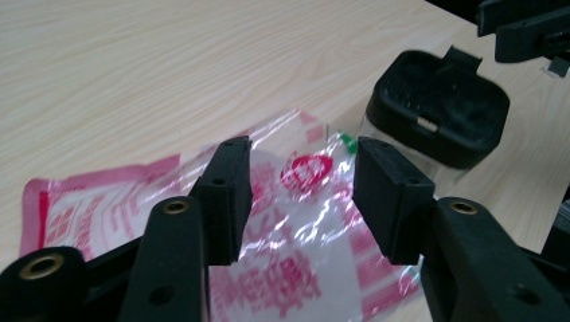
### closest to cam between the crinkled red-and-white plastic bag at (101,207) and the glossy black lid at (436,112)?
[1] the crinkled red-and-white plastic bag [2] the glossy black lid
[2] the glossy black lid

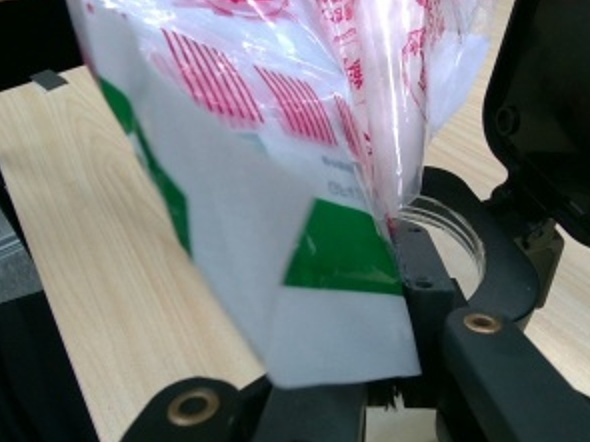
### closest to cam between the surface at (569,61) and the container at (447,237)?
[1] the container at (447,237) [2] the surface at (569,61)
[2] the surface at (569,61)

